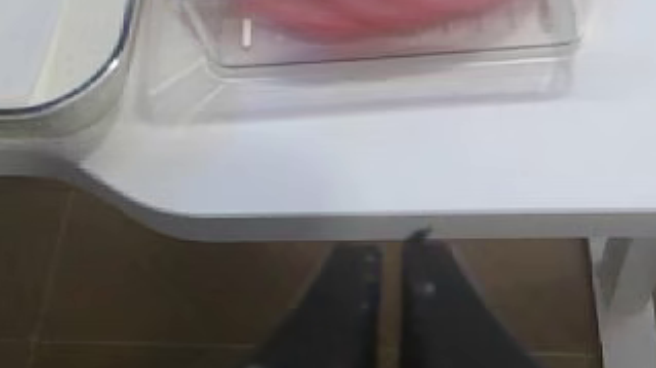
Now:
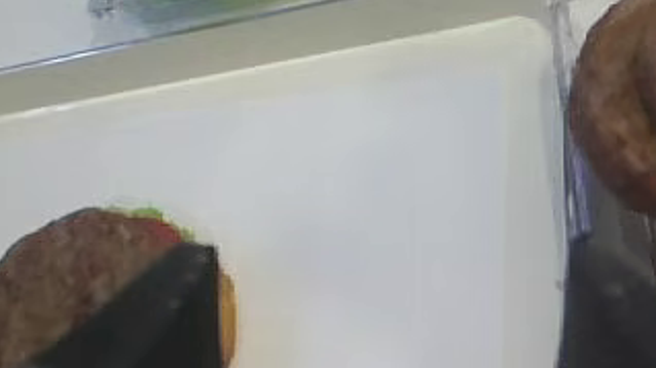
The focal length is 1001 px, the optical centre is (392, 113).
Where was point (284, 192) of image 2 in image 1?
out of view
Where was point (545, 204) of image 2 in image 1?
out of view
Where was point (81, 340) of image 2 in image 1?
on the gripper
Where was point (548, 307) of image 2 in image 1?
out of view
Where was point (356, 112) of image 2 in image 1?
out of view
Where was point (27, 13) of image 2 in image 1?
out of view
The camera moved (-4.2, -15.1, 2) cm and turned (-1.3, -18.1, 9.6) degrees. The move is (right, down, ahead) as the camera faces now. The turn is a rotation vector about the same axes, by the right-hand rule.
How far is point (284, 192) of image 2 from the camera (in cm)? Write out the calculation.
In image 1: out of view, so can't triangulate
Depth ≈ 43.0 cm
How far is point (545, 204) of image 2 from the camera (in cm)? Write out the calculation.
In image 1: out of view, so can't triangulate
Depth ≈ 37.9 cm
